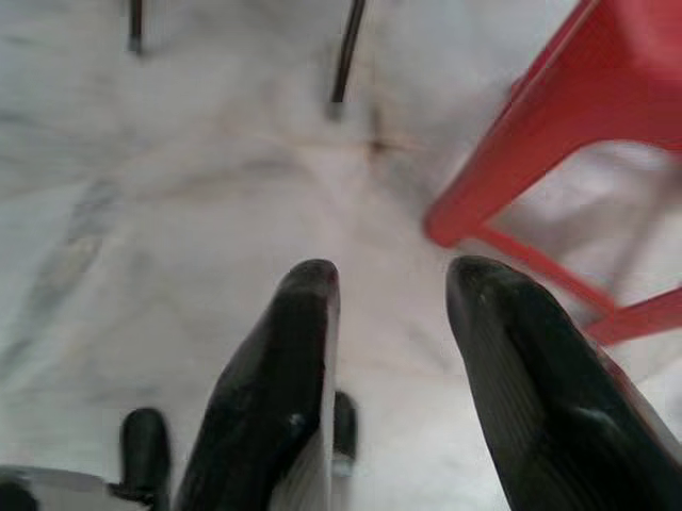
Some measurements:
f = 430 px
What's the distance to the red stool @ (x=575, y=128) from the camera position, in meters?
0.336 meters

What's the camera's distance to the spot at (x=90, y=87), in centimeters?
83.6 centimeters

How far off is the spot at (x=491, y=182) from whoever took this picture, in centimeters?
47.1 centimeters

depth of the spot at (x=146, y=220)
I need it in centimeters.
77.5 centimeters

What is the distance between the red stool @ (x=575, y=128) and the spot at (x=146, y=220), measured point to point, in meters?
0.690 meters

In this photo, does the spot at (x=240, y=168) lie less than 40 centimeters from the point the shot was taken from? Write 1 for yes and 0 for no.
0

